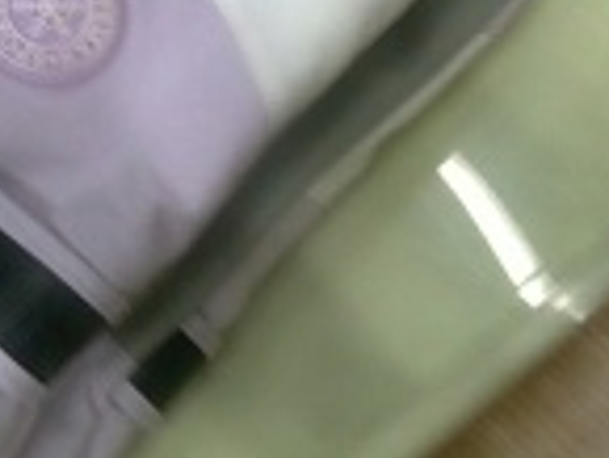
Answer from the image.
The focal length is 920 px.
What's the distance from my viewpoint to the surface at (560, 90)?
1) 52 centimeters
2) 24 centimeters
2)

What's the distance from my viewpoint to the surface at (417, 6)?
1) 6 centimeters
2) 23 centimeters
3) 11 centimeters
2)

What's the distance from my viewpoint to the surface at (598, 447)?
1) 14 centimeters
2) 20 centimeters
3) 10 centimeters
2)

